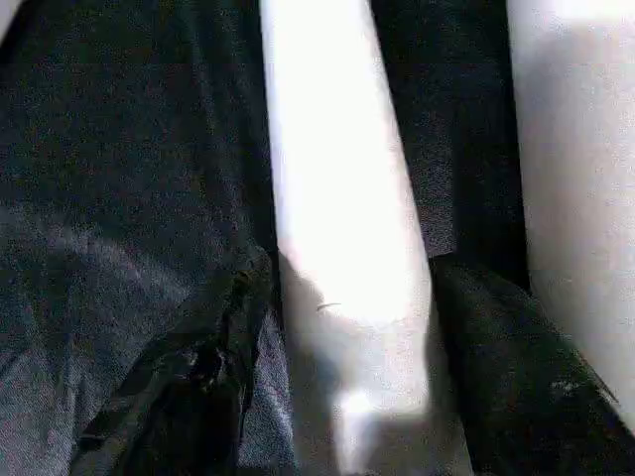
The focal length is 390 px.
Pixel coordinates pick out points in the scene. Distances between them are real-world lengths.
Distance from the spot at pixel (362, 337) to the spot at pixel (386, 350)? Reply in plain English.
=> Somewhere around 0.006 m.
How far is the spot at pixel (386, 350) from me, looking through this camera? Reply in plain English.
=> The depth is 0.091 m.
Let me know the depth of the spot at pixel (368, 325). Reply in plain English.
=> Somewhere near 0.092 m.
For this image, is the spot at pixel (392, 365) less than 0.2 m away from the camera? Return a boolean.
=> true
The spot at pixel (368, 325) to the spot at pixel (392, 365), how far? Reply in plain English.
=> Just about 0.010 m.
